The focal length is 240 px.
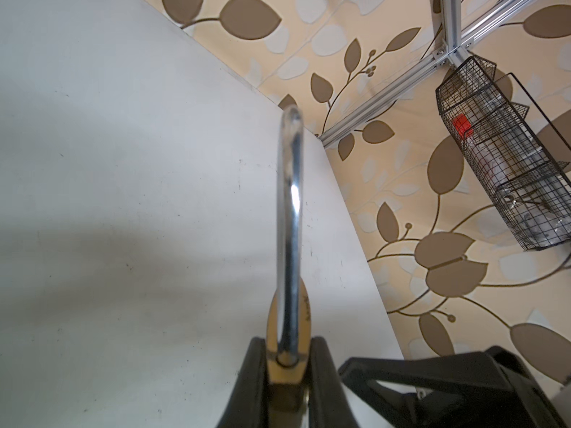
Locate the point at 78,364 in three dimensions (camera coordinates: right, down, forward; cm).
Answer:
(-12.8, 8.7, 15.0)

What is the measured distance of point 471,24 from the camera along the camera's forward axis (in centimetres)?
59.9

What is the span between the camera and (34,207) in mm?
165

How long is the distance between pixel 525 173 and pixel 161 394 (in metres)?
0.698

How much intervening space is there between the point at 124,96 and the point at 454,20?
0.698m

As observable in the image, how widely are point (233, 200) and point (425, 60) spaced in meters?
0.676

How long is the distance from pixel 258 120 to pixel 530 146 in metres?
0.571

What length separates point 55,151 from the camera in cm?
18.9

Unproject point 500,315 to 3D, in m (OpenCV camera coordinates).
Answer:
(0.476, 0.210, 0.526)

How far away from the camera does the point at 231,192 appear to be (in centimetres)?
33.1

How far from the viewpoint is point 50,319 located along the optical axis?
14.9 cm

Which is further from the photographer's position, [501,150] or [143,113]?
[501,150]

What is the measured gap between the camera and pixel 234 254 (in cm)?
28.7

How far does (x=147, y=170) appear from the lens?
243mm

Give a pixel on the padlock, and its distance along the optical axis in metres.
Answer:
(289, 242), 0.062 metres

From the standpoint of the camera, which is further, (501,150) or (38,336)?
(501,150)

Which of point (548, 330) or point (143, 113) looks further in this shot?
point (548, 330)

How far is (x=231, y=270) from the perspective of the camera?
27.4 centimetres
